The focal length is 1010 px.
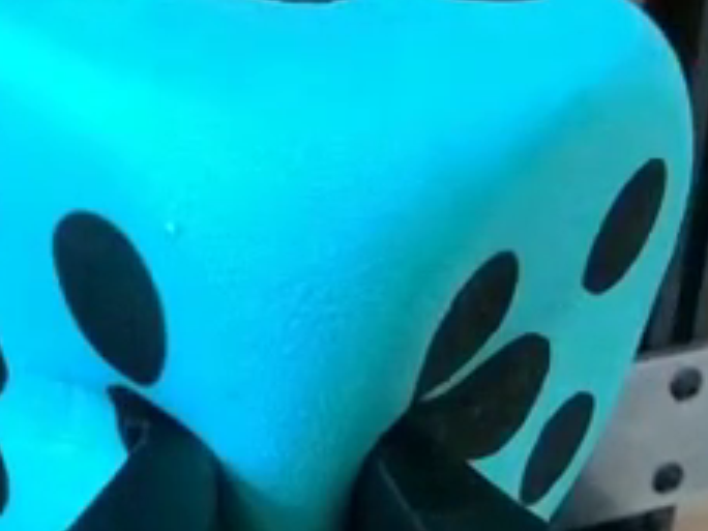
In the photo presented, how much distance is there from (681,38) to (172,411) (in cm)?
18.9

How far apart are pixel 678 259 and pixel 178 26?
0.654ft

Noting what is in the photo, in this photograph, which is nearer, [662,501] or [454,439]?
[454,439]

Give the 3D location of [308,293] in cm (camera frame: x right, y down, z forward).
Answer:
(-0.4, 0.2, 8.5)

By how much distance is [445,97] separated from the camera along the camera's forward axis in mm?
95

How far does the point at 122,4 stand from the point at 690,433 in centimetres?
23.2

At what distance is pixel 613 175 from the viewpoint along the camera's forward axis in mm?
115

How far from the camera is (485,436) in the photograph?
0.386 feet

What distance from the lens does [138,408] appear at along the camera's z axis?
0.098 m

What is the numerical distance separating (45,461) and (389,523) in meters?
0.050

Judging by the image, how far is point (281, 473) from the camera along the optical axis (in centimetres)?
9.0

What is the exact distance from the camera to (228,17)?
0.104 metres

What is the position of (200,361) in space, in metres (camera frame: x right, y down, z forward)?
(-0.014, 0.009, 0.089)

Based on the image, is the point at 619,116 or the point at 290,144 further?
the point at 619,116

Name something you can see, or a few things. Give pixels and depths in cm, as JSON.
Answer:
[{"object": "teal dotted die", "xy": [265, 231], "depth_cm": 8.4}]

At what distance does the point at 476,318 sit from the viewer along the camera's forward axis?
0.332 ft

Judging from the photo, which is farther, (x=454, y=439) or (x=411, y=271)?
(x=454, y=439)

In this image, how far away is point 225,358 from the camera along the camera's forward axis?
0.087m
